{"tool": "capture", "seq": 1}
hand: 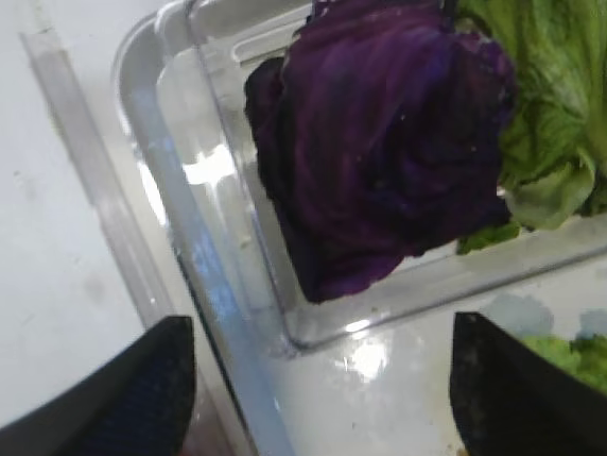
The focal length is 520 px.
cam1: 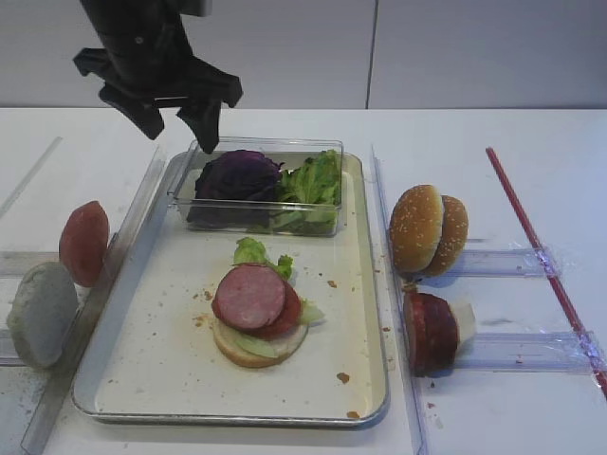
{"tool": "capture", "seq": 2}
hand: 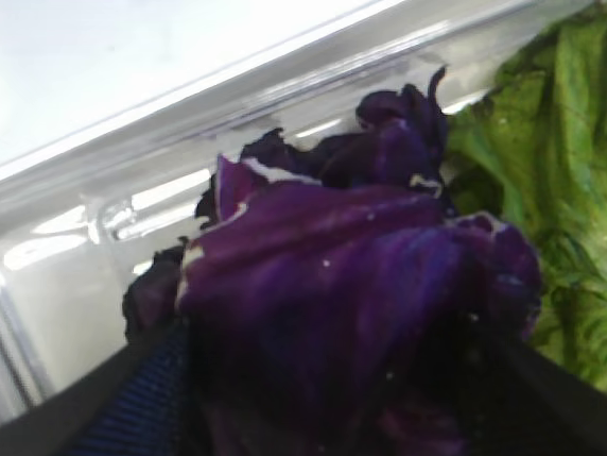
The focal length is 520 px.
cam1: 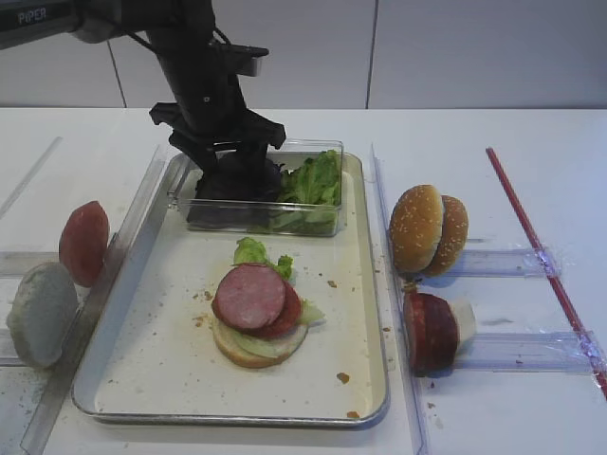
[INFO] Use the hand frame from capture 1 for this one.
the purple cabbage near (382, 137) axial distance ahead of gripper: 0.085 m
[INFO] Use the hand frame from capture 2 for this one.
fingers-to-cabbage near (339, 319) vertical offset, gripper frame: 0.016 m up
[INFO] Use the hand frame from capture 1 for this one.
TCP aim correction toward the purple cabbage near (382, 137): 0.023 m to the right, 0.033 m up
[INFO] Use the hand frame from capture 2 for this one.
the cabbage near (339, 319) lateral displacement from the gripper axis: 0.003 m to the right
